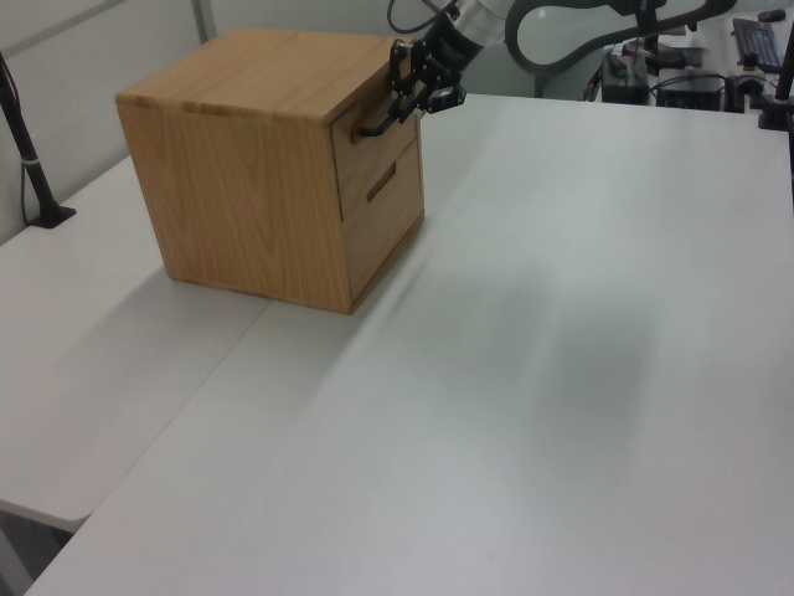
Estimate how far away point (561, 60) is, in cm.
88.9
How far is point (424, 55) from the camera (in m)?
1.07
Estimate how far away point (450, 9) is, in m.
0.99
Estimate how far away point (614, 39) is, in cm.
86.5
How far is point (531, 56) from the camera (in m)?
0.89
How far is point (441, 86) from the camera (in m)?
1.09
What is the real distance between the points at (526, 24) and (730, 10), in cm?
22.1
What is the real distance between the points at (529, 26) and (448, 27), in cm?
17.2
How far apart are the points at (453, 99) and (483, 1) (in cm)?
16.6
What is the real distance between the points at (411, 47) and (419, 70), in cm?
3.3
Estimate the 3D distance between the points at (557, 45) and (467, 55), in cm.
18.5
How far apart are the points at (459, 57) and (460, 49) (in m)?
0.01
